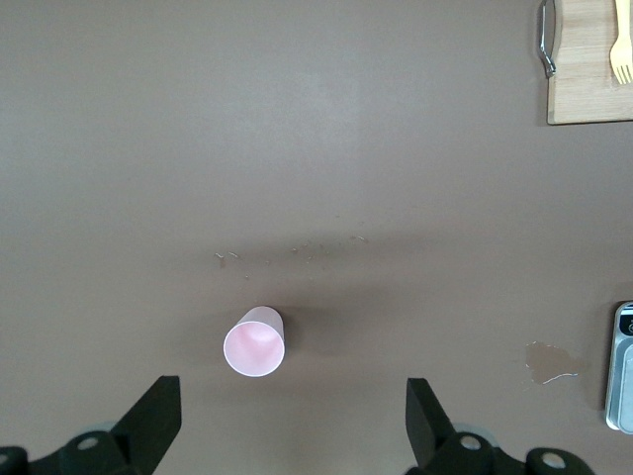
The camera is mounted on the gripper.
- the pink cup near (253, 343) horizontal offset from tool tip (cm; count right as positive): -8.3
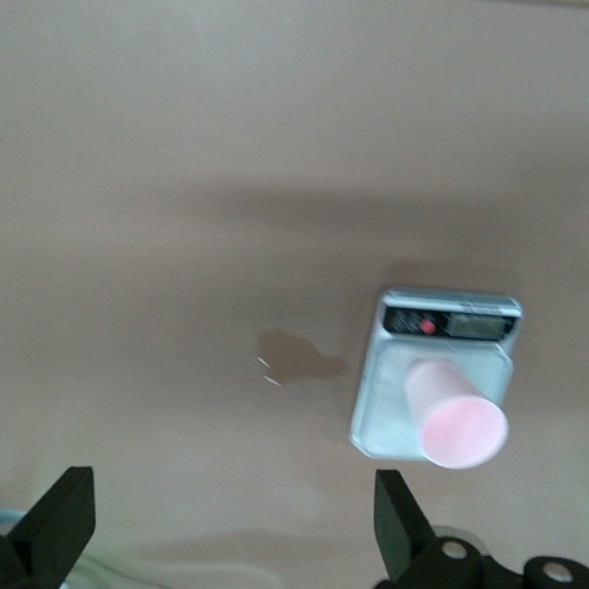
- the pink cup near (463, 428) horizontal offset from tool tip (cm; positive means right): +18.4
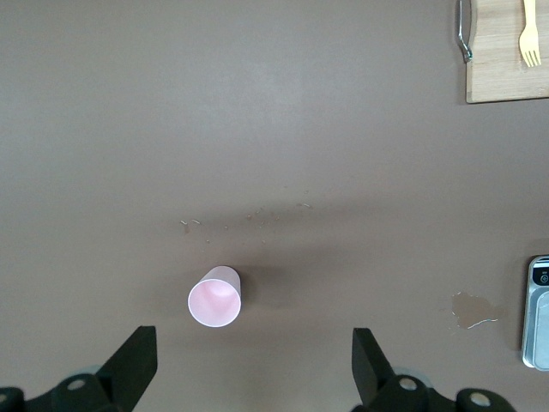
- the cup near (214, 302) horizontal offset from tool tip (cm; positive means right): -9.0
